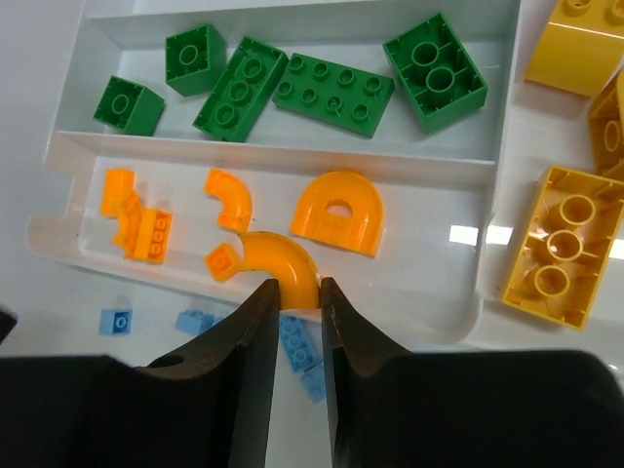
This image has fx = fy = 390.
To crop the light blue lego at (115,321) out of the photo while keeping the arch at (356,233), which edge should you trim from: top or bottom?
bottom
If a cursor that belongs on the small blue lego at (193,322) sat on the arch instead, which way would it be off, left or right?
right
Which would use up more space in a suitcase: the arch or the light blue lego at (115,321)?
the arch
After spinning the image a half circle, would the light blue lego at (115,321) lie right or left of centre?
right
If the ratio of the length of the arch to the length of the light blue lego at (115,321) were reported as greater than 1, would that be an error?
no
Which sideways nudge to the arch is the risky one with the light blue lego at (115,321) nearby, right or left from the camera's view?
left
